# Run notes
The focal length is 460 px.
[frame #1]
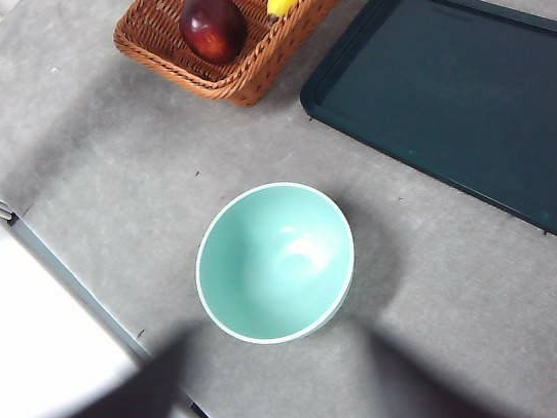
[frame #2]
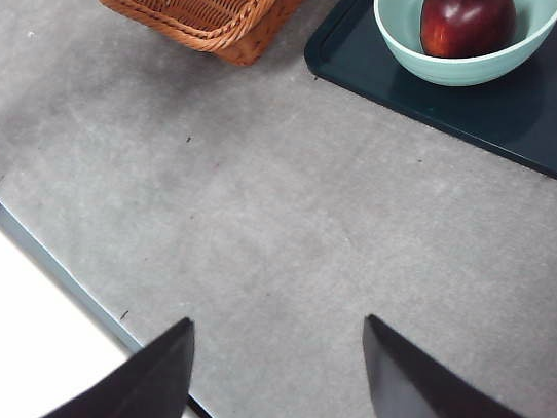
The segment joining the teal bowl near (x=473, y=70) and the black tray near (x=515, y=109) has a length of 5 cm.
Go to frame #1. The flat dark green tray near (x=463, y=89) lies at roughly 39 cm from the camera.
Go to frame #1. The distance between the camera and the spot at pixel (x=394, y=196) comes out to 37 cm.
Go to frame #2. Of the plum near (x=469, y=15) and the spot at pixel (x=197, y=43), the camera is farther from the spot at pixel (x=197, y=43).
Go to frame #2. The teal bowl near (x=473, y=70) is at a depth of 29 cm.
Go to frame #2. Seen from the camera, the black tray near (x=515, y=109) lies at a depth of 32 cm.
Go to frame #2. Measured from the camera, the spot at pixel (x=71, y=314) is 37 cm away.
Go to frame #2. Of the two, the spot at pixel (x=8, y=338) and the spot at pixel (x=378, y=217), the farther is the spot at pixel (x=8, y=338).
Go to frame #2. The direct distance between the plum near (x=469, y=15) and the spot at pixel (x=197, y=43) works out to 19 cm.
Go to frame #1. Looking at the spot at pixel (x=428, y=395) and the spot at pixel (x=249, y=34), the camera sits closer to the spot at pixel (x=428, y=395).
